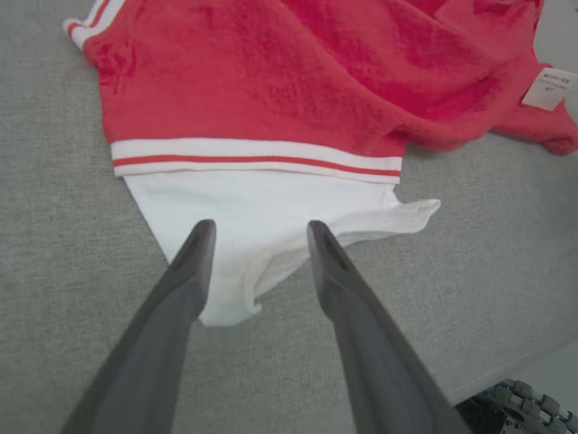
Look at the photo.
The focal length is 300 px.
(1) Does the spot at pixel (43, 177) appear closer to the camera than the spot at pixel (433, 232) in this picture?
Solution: Yes.
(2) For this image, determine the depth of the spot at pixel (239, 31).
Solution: Approximately 17 cm.
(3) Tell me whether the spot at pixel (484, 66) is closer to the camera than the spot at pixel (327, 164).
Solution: No.
